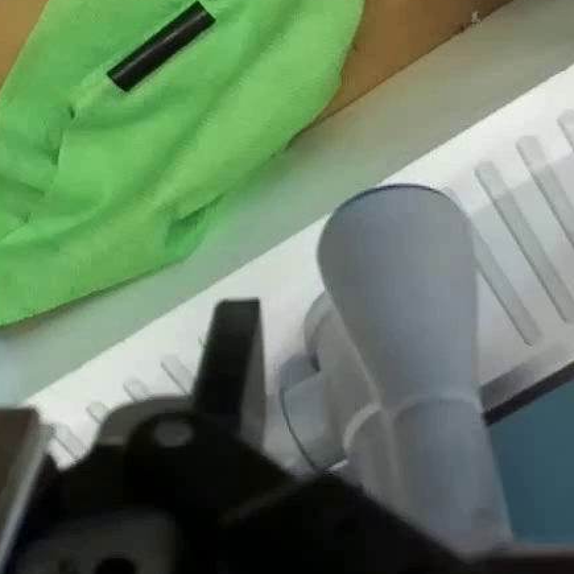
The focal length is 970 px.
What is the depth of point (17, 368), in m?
0.415
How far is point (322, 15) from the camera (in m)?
0.381
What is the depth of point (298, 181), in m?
0.413
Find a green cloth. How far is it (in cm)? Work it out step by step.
Pixel: (98, 168)
Edge pixels: (38, 22), (224, 194)
Span in the image = √((224 − 38)² + (194 − 22)²) = 253 px
Real span ≈ 10.6 cm
Depth = focal length × real span / span in the image = 970 × 10.6 / 253 = 40.6 cm
